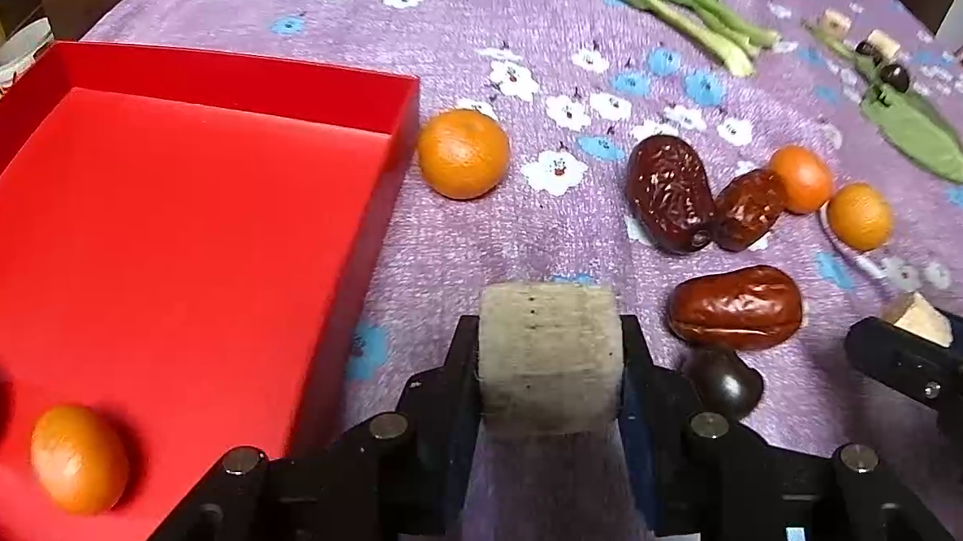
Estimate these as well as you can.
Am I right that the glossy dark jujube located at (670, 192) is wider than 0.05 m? nope
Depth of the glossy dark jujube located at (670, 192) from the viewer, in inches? Approximately 7.2 in.
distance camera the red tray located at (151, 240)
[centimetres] Depth: 14.8 cm.
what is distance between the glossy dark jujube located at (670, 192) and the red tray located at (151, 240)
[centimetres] They're about 20.3 cm apart.
